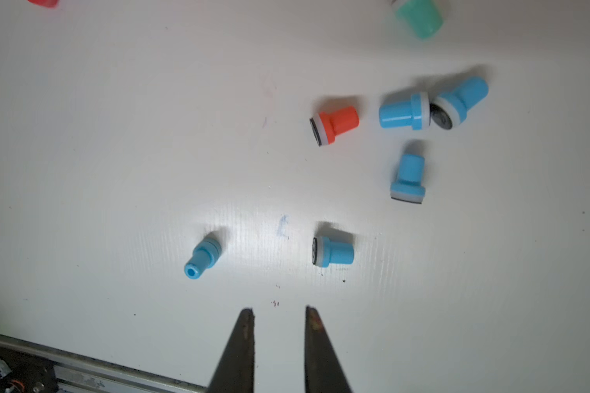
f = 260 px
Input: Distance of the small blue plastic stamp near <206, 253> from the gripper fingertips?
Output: 18.9 centimeters.
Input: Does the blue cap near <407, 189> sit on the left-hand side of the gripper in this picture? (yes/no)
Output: No.
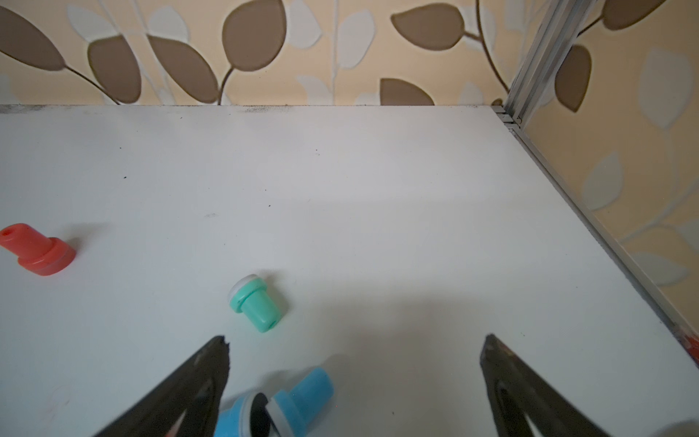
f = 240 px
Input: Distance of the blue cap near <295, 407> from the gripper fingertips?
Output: 6.5 centimeters.
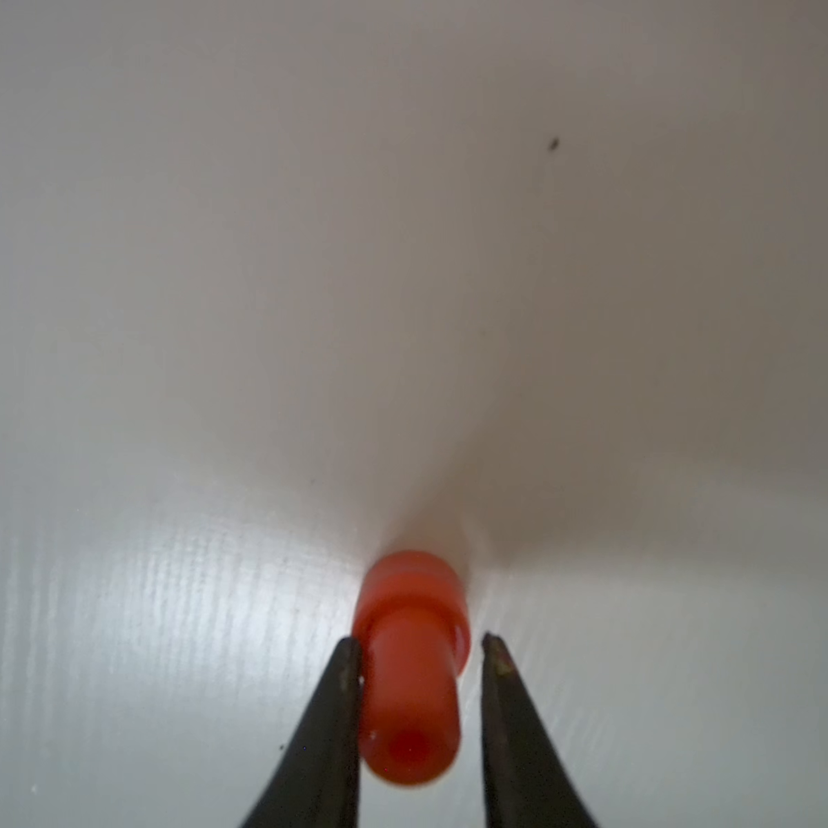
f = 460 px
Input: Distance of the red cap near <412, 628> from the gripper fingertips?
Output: 1.0 centimeters.
